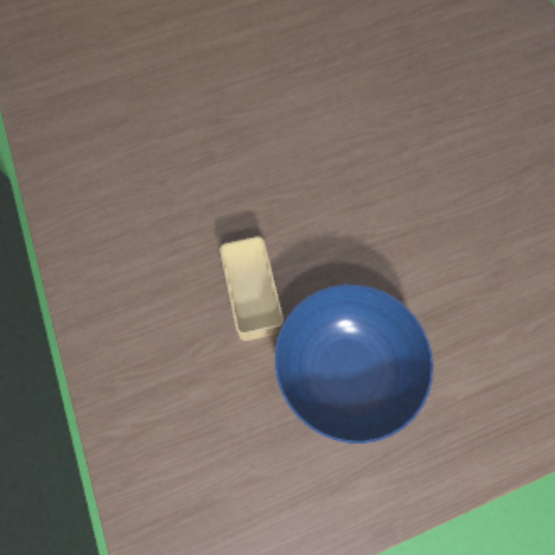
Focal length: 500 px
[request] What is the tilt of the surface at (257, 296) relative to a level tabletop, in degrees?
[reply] 0
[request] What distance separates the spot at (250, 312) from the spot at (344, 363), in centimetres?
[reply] 14
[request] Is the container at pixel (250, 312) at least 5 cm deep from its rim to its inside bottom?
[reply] No.
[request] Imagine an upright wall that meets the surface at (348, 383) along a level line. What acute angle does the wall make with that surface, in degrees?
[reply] 90
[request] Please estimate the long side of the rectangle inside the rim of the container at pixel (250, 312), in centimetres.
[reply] 12
